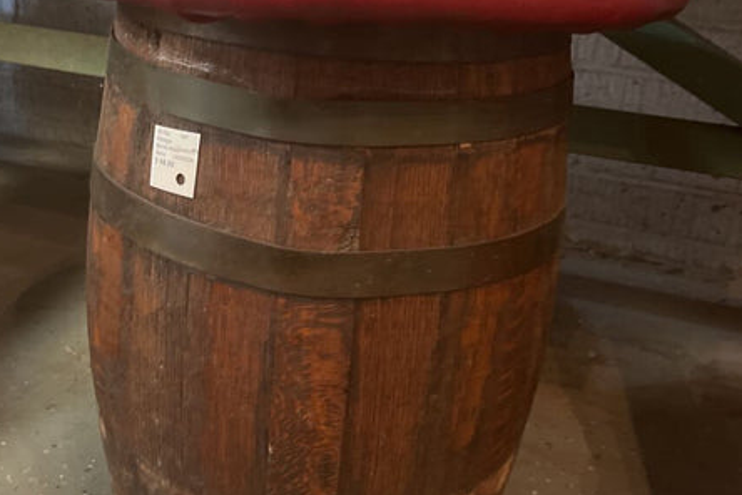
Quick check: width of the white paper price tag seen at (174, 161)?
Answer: ~3.3 cm
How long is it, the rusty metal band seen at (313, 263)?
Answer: ~32.0 cm
